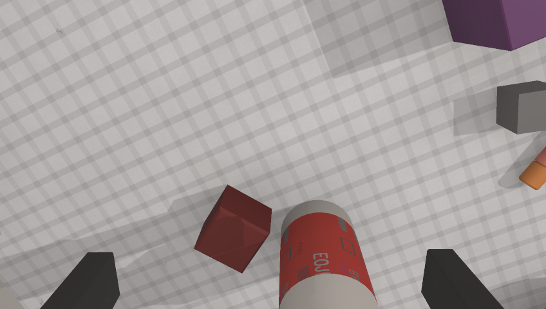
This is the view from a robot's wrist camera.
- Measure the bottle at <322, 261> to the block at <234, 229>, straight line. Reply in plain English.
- In the real scene, the bottle at <322, 261> and the block at <234, 229> are separated by 0.051 m, point to point.
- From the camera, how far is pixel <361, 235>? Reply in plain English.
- The range from the camera to pixel <361, 235> is 0.229 m.
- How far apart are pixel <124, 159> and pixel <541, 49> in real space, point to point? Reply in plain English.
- The actual distance between pixel <124, 159> and pixel <541, 49> is close to 0.224 m.
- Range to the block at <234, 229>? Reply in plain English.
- The scene depth at the block at <234, 229> is 0.196 m.
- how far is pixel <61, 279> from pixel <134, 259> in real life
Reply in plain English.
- The actual distance between pixel <134, 259> and pixel <61, 279> is close to 0.052 m.
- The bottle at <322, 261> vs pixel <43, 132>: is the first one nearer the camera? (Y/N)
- Y.
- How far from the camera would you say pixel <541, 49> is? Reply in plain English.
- Pixel <541, 49> appears at a camera distance of 0.190 m.
